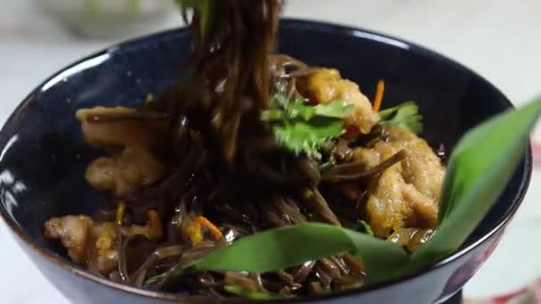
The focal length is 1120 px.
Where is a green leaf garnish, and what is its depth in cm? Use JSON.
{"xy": [388, 256], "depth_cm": 35.3}
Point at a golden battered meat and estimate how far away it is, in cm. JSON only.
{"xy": [97, 238], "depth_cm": 42.6}
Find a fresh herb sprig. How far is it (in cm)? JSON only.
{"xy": [306, 124], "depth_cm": 41.0}
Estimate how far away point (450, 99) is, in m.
0.472
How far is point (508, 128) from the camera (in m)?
0.324
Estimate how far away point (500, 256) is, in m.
0.484
